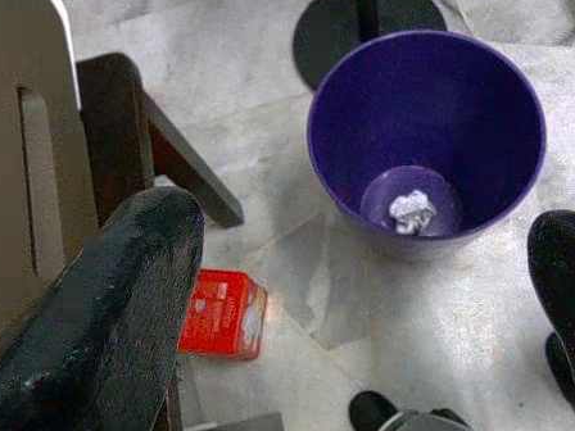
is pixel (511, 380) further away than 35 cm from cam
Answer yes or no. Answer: yes
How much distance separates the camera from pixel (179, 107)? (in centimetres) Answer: In this image, the depth of pixel (179, 107) is roughly 96.2 cm.
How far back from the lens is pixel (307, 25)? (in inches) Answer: In camera coordinates, pixel (307, 25) has a depth of 37.3 in.
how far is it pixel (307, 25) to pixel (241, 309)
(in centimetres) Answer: distance from pixel (307, 25) to pixel (241, 309) is roughly 54.2 cm
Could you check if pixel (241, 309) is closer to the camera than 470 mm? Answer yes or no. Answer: no
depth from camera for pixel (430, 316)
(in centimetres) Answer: From the lens, pixel (430, 316) is about 77.1 cm away.
